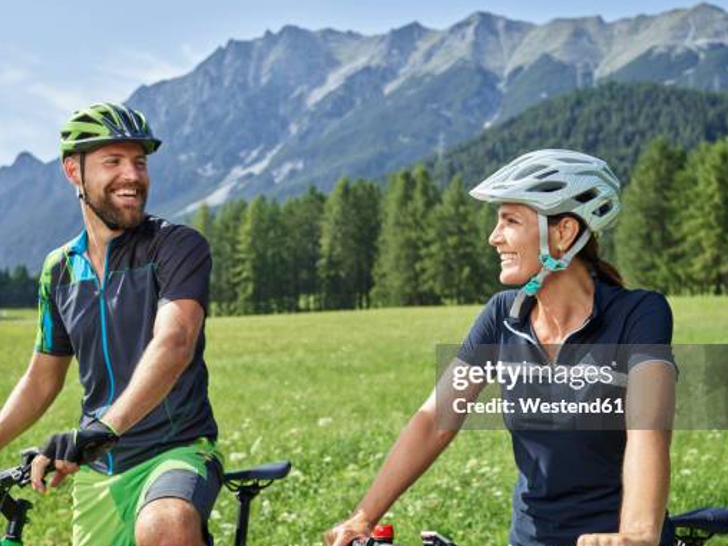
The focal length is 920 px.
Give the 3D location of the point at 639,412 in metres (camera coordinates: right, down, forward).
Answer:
(0.98, 0.49, 3.29)

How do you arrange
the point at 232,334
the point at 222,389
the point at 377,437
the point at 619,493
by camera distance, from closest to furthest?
1. the point at 619,493
2. the point at 377,437
3. the point at 222,389
4. the point at 232,334

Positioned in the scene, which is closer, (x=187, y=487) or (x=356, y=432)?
(x=187, y=487)

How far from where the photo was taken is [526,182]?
3569 mm

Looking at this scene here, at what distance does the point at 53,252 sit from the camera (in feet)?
14.4

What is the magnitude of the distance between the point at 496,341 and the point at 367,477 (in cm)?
770

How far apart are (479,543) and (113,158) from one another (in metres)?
5.48

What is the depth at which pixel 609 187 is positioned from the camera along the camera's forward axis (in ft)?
12.4

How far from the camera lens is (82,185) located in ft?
14.7

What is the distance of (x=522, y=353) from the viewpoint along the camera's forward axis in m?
3.62

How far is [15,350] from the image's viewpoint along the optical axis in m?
39.5

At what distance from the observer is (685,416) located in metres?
17.0

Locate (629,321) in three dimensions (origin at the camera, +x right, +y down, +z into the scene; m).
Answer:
(0.99, 0.18, 3.44)

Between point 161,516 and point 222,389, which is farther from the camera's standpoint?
point 222,389

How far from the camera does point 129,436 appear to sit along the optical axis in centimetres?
426

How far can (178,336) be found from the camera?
404 cm

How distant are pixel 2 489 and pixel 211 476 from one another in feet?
2.87

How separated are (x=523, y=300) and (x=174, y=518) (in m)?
1.67

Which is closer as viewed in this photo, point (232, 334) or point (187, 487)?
point (187, 487)

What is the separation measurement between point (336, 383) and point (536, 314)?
64.4 ft

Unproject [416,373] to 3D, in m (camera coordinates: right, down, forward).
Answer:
(1.43, 2.74, 25.19)

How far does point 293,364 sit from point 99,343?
80.2 feet

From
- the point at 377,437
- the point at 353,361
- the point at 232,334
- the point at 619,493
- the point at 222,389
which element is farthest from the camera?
the point at 232,334
